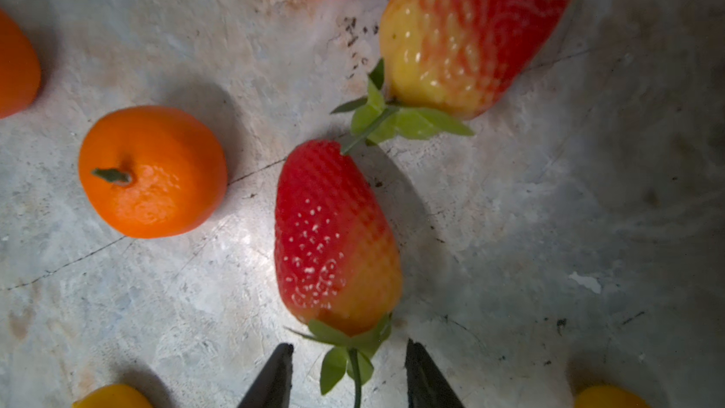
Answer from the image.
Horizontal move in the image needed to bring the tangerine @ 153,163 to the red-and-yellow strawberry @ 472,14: right.
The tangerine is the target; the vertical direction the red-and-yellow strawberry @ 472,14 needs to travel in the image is down.
